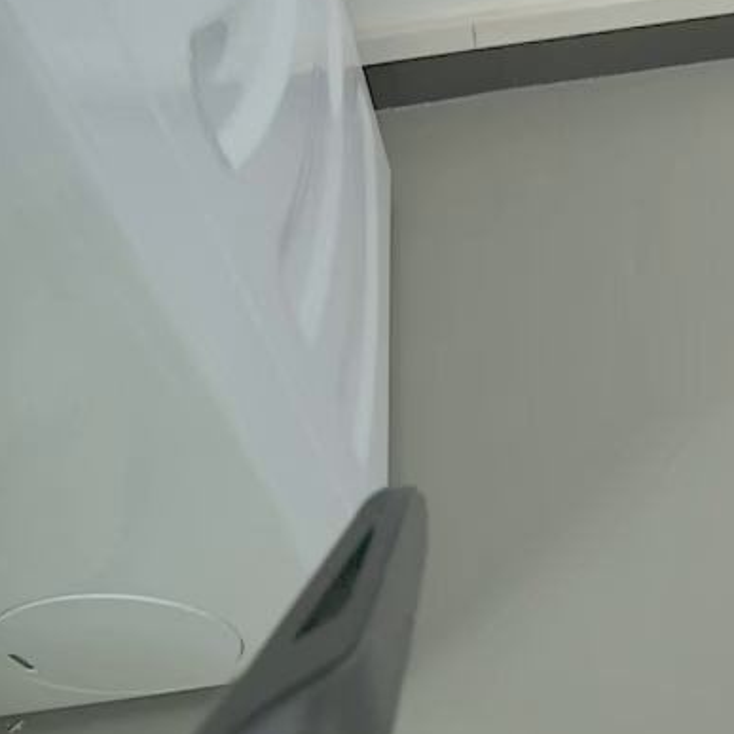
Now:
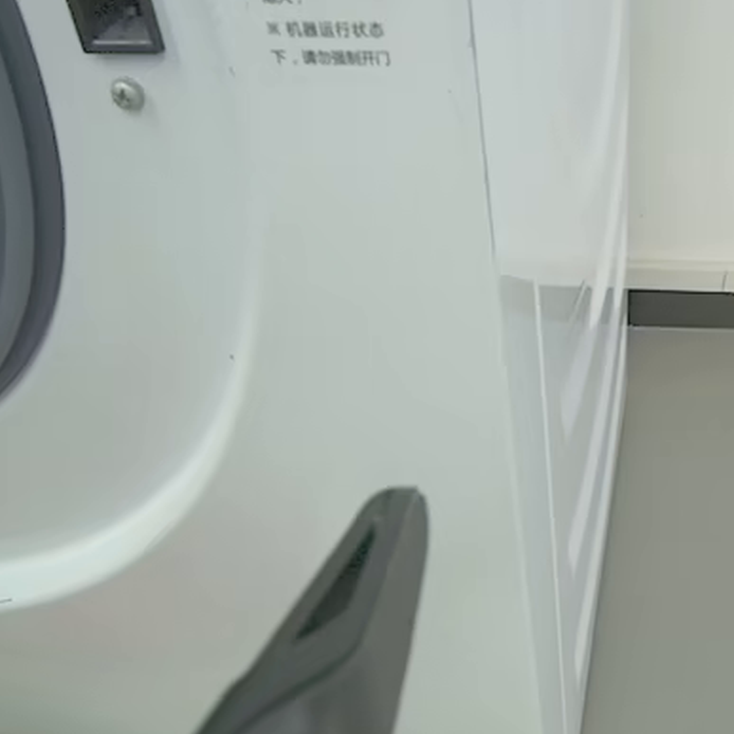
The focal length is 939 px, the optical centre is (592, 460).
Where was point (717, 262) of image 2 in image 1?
[460, 14]
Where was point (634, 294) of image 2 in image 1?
[373, 71]
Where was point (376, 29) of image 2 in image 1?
out of view
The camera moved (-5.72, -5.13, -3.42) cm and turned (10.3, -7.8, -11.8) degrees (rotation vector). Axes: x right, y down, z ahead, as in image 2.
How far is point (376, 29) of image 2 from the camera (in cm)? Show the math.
In image 1: out of view, so can't triangulate
Estimated depth ≈ 22.7 cm
